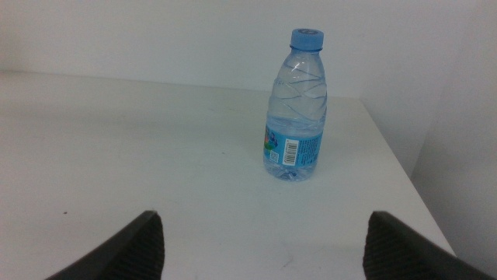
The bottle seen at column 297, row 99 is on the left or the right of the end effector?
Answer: For the bottle seen at column 297, row 99, it's right.
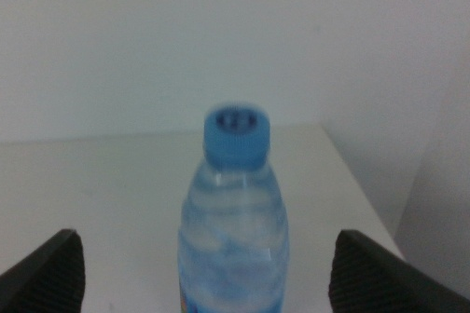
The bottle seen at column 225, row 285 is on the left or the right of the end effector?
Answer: For the bottle seen at column 225, row 285, it's right.
